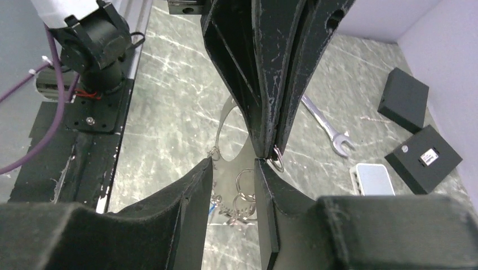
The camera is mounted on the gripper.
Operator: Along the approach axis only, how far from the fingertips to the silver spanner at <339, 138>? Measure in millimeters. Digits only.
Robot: 235
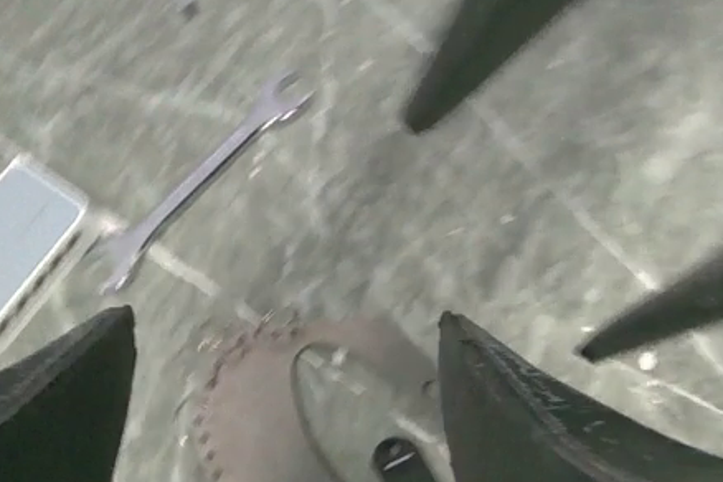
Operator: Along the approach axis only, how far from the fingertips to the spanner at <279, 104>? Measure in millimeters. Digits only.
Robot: 250
